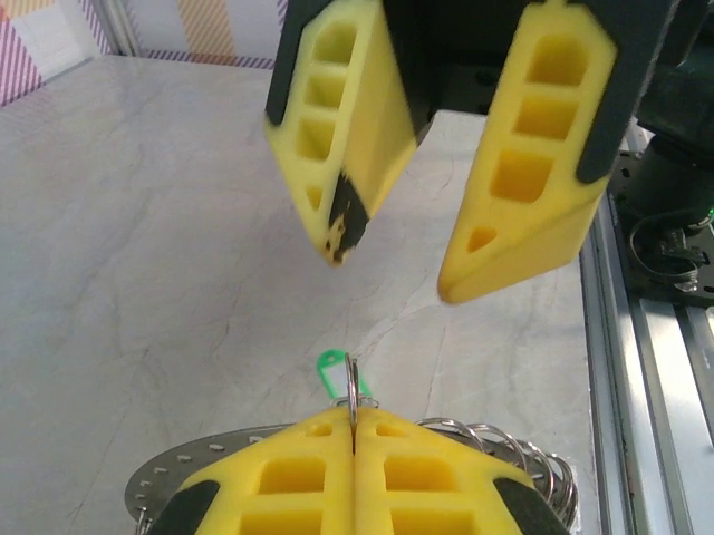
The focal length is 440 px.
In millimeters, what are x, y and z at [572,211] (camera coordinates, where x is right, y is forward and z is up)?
(43, 84, 11)

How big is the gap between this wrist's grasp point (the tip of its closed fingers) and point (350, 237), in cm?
5.1

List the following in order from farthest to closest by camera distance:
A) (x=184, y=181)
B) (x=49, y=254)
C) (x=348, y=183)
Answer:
(x=184, y=181), (x=49, y=254), (x=348, y=183)

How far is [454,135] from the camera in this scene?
0.489 meters

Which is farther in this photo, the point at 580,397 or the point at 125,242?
the point at 125,242

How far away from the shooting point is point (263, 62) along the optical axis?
0.720 metres

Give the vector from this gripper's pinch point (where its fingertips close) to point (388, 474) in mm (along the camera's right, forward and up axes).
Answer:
(5, -22, 2)

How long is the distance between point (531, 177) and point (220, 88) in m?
0.596

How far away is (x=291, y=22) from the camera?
110 mm

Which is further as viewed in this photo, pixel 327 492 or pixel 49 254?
pixel 49 254

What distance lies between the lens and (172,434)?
0.820ft

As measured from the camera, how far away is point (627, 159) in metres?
0.425

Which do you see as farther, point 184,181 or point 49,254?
point 184,181

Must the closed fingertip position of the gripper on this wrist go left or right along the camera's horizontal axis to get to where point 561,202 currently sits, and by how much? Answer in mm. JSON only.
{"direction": "right", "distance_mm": 40}

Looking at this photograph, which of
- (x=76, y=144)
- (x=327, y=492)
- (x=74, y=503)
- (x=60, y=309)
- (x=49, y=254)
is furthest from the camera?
(x=76, y=144)

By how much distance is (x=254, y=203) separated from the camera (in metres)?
0.407

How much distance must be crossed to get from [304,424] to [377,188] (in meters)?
0.071

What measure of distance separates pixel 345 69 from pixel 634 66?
60mm

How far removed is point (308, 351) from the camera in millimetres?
288

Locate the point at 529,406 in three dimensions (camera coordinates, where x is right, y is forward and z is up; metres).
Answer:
(0.105, 0.257, -0.081)

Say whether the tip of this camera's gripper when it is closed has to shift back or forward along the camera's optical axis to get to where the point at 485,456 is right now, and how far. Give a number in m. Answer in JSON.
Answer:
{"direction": "back", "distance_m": 0.022}

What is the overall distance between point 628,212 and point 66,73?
2.514 ft

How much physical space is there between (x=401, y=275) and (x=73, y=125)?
1.516 ft

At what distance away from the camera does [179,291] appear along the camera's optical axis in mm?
329

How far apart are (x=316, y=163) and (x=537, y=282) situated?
0.268m

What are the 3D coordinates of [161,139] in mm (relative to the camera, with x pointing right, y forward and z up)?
(-217, 499, 148)

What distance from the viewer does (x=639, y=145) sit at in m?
0.455
